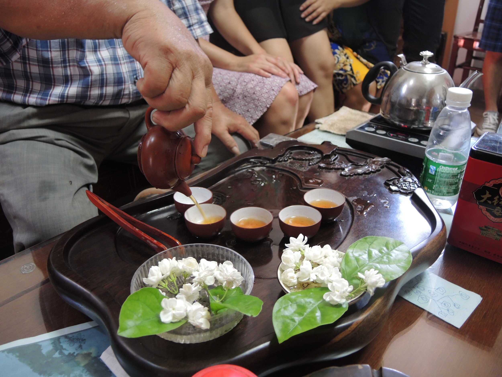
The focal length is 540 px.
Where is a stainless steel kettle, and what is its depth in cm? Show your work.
Position in the image: (412, 91)
Opposite edges: (363, 95), (481, 74)
Apparent size = √((481 − 363)² + (95 − 74)²) = 120 px
True size ≈ 23.1 cm
Distance = focal length × true size / apparent size = 540 × 23.1 / 120 = 104.0 cm
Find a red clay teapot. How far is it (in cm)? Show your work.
Position in the image: (166, 156)
Opposite edges: (144, 114), (187, 195)
Apparent size = √((187 − 144)² + (195 − 114)²) = 92 px
True size ≈ 12.2 cm
Distance = focal length × true size / apparent size = 540 × 12.2 / 92 = 71.6 cm
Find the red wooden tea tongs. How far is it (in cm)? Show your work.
Position in the image: (133, 224)
Opposite edges: (85, 192), (181, 245)
Apparent size = √((181 − 85)² + (245 − 192)²) = 110 px
True size ≈ 15.0 cm
Distance = focal length × true size / apparent size = 540 × 15.0 / 110 = 73.6 cm
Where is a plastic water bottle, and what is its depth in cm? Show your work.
Position in the image: (448, 150)
Opposite edges: (436, 208), (460, 87)
Apparent size = √((460 − 436)² + (208 − 87)²) = 123 px
True size ≈ 19.9 cm
Distance = focal length × true size / apparent size = 540 × 19.9 / 123 = 87.4 cm
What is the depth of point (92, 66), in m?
0.98
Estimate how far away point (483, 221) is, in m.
0.71
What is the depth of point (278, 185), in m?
0.89
